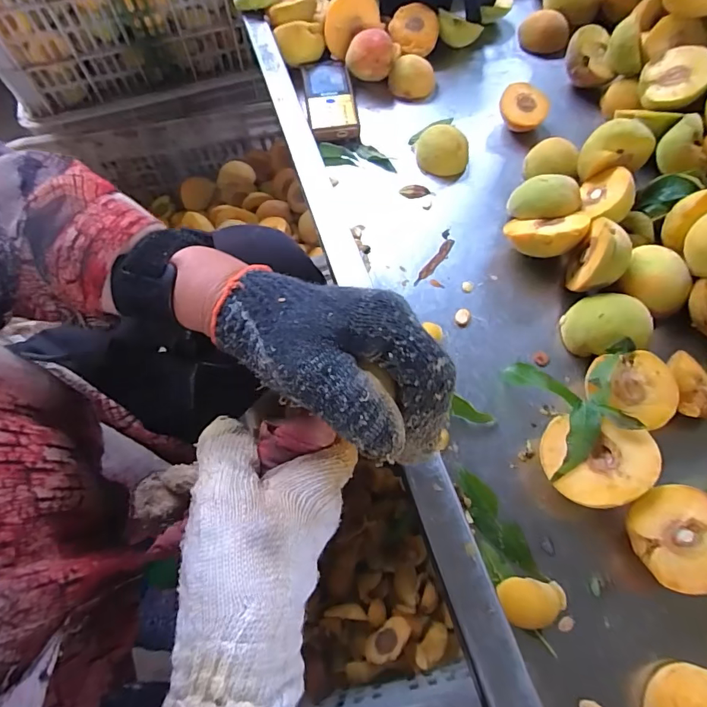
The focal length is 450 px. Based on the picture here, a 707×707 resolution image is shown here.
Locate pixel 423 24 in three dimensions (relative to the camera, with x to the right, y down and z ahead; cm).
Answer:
(8.6, -40.5, 54.9)

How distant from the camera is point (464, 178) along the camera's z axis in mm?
474

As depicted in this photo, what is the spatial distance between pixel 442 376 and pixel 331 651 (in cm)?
41.4

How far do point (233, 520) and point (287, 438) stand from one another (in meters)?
0.046

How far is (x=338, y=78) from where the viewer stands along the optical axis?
20.97 inches

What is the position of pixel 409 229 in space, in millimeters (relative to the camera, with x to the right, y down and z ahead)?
(56, -126, 451)

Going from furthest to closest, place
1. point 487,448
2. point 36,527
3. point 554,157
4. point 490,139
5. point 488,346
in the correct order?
point 490,139
point 554,157
point 488,346
point 487,448
point 36,527

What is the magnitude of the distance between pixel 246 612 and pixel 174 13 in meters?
0.832

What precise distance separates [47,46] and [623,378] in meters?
0.875

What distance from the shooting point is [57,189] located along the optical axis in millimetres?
227

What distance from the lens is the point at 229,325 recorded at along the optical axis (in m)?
0.219

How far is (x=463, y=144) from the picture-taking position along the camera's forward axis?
0.464 m

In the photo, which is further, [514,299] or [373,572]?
[373,572]

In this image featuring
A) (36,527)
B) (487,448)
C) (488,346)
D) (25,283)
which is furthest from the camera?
(488,346)

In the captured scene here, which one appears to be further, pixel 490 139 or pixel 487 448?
pixel 490 139

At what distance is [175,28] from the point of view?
697 mm

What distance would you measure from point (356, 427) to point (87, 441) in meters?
0.200

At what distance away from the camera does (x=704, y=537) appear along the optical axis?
27.1 cm

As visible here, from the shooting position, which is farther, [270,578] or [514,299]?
[514,299]

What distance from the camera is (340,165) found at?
1.625ft

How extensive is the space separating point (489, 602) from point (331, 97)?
523 mm

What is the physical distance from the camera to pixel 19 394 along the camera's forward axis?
0.777 feet

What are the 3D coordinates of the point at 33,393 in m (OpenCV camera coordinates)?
(-0.176, 0.022, 0.245)
